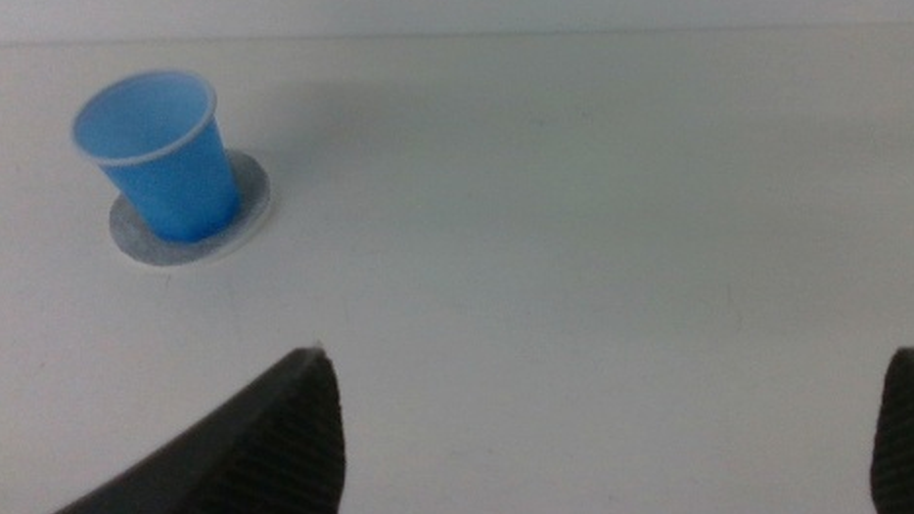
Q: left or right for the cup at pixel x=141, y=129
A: From what I can see, left.
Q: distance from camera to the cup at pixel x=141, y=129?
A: About 47.4 cm.
